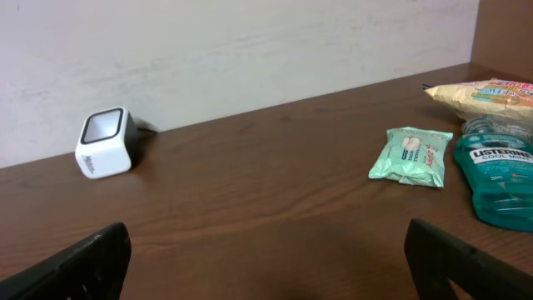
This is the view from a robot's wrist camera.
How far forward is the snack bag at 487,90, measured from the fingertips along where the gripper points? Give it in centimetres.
27.5 centimetres
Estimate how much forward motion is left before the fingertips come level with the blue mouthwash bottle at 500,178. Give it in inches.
6.3 inches
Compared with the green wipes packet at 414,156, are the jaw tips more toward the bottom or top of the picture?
bottom
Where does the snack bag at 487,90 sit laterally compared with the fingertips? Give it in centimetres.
right 28.6 centimetres
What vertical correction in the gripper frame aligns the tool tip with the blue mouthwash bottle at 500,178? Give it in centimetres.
down 6.6 centimetres
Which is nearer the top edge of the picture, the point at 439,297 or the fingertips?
the fingertips
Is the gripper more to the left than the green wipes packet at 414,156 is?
yes
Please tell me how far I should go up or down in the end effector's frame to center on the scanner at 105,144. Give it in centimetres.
down 10.9 centimetres
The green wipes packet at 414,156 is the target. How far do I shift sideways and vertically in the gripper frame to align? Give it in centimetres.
right 18.3 centimetres; down 7.4 centimetres
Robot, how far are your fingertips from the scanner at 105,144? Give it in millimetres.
445 millimetres
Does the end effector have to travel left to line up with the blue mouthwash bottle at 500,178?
no
